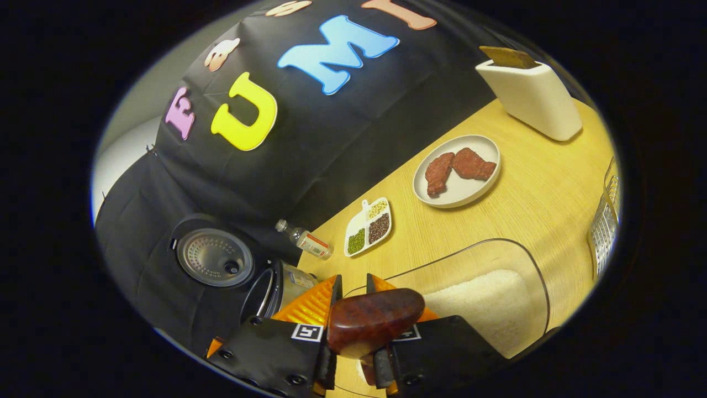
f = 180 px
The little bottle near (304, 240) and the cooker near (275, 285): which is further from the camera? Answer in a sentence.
Of the little bottle near (304, 240) and the cooker near (275, 285), the one farther from the camera is the little bottle.
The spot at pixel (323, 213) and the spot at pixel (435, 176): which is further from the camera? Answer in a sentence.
Of the spot at pixel (323, 213) and the spot at pixel (435, 176), the one farther from the camera is the spot at pixel (323, 213).
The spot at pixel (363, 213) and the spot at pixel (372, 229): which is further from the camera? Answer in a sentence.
Of the spot at pixel (363, 213) and the spot at pixel (372, 229), the one farther from the camera is the spot at pixel (363, 213).
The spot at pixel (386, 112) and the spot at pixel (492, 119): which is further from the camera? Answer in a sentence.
Of the spot at pixel (386, 112) and the spot at pixel (492, 119), the one farther from the camera is the spot at pixel (386, 112).
